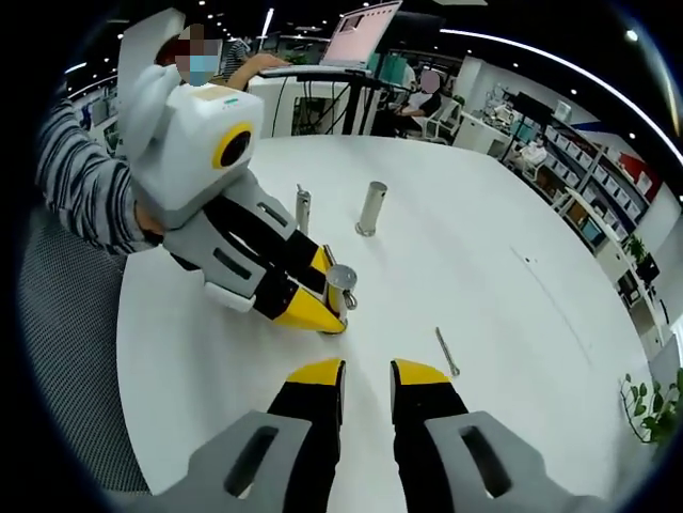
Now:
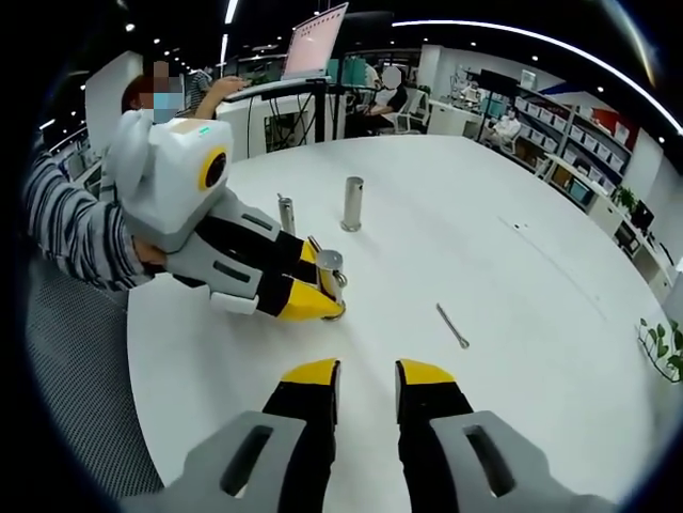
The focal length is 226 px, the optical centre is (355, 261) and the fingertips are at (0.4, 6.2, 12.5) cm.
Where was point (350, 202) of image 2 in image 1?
[370, 207]
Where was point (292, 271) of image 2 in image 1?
[299, 276]
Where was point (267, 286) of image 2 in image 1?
[267, 287]
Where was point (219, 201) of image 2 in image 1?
[235, 182]
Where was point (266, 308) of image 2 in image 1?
[262, 309]
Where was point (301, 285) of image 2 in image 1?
[305, 294]
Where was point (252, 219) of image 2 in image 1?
[268, 210]
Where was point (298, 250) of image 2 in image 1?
[310, 255]
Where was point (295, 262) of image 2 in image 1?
[304, 267]
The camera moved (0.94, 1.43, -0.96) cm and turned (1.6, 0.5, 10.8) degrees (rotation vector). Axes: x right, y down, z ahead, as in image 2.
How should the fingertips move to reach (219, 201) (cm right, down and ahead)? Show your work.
Same point in image 1: (235, 182)
Lens distortion: too large to triangulate
Depth ≈ 14.5 cm
Right of the camera ≈ -10.4 cm
Down from the camera ≈ -4.6 cm
From the fingertips = (right, down, depth) - fingertips = (-10.4, -4.6, 14.5) - (0.4, 6.2, 12.5) = (-10.8, -10.8, 2.0) cm
Would the fingertips close on that exact spot? no
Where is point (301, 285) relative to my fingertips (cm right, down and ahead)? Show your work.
Same point in image 1: (305, 294)
Lens distortion: small
Corrected for the turn = (305, 294) rotated by (-1.6, -0.5, -10.8) degrees = (310, 310)
Shift in y = 310 - 285 = 25 px
Pixels from centre = 310 - 261 = 49 px
Depth = (focal length · move down - pixels from centre · move ahead) / shift = (226 · 1.43 - 49 · (-0.96)) / 25 = (323.18 - (-47.04)) / 25 = 370.22 / 25 = 14.8 cm
Right of the camera = (x - centre x) · depth / focal length = (301 - 355) · 14.8 / 226 = -3.5 cm
Down from the camera = (y - centre y) · depth / focal length = (285 - 261) · 14.8 / 226 = 1.6 cm
From the fingertips = (right, down, depth) - fingertips = (-3.5, 1.6, 14.8) - (0.4, 6.2, 12.5) = (-3.9, -4.6, 2.3) cm
Would the fingertips close on that exact spot? no
